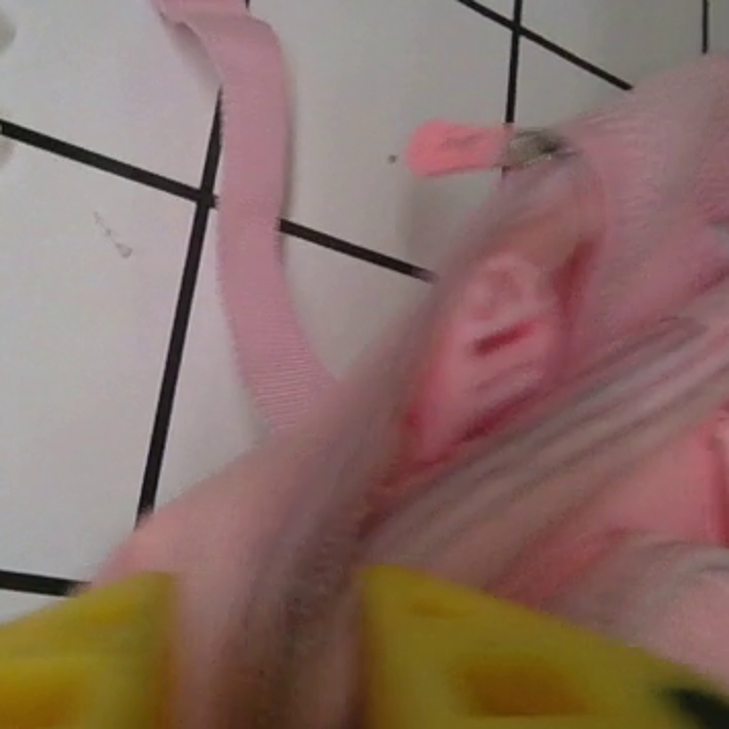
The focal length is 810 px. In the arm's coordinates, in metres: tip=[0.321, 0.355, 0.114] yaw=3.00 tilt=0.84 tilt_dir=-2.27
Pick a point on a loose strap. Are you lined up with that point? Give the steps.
Loose strap: pixel (256, 283)
Where the gripper would land, going straight down: (37, 559)
Gap right in the picture ≈ 0.054 m
Gap up in the picture ≈ 0.067 m
Picture right, in the arm's axes = (cos(yaw), sin(yaw)) = (cos(3.00), sin(3.00)) = (-0.990, 0.141)
Picture up, in the arm's axes = (-sin(yaw), cos(yaw)) = (-0.141, -0.990)
Move = gap right * picture right + gap up * picture up = 0.054 * (-0.990, 0.141) + 0.067 * (-0.141, -0.990) = (-0.063, -0.059) m
New position = tip + move = (0.321, 0.355) + (-0.063, -0.059) = (0.258, 0.296) m
Length of the move = sqrt((-0.063)^2 + (-0.059)^2) = 0.086 m
Lined up (within 0.02 m)? 0.086 >= 0.02, so no
